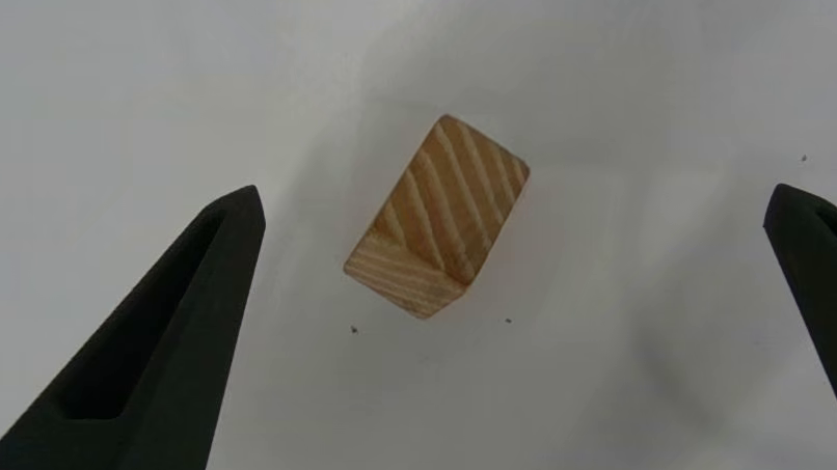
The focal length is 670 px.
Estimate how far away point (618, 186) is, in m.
0.158
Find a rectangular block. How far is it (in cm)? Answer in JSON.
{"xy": [436, 217], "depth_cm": 14.5}
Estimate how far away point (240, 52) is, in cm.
15.2
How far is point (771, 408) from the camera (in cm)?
17.5
